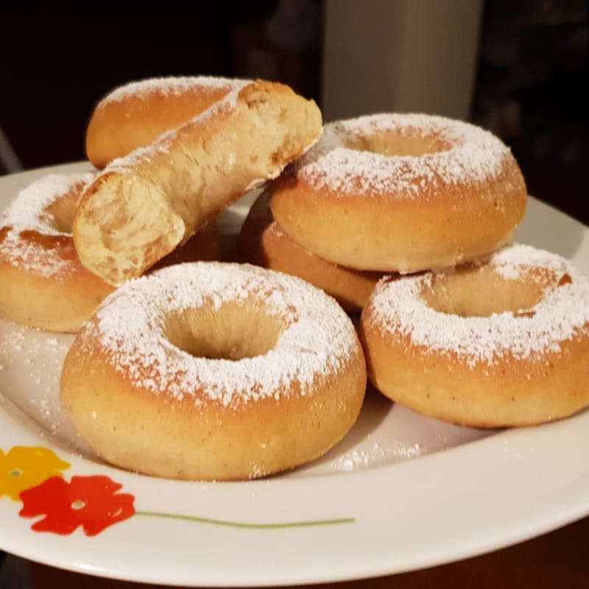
Farther one, the point at x=418, y=300 or the point at x=133, y=473? Reply in plain English.
The point at x=418, y=300, by depth.
Please tell me the depth of the doughnut at x=215, y=372 as seen from the camera. Reply in plain English.
I'd estimate 0.333m.
what is distance of the point at x=403, y=222 to the camera
Reply in plain English.
The point at x=403, y=222 sits about 0.375m away.
Where along the depth axis is the point at x=308, y=316, counting from the camera? Reply in plain English.
0.363m from the camera.
what's the real distance the doughnut at x=215, y=372 to the point at x=403, y=222
Reply in plain English.
They're about 0.086m apart.
